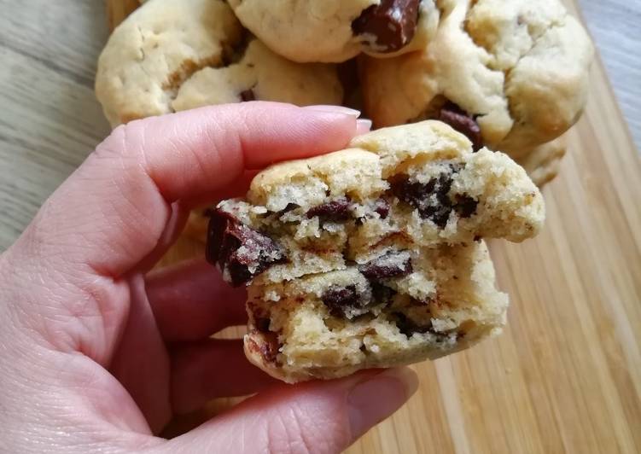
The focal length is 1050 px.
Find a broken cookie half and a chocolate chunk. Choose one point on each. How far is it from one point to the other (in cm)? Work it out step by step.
Broken cookie half: at (373, 252), depth ≈ 21.0 cm
Chocolate chunk: at (239, 248), depth ≈ 20.4 cm
Difference across the image ≈ 2.6 cm
Depth difference = 21.0 - 20.4 = 0.6 cm
Total distance = sqrt(difference across the image^2 + depth difference^2) = sqrt(2.6^2 + 0.6^2) = 2.7 cm
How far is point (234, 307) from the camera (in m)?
0.270
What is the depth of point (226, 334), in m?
0.276
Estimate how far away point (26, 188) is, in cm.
27.9
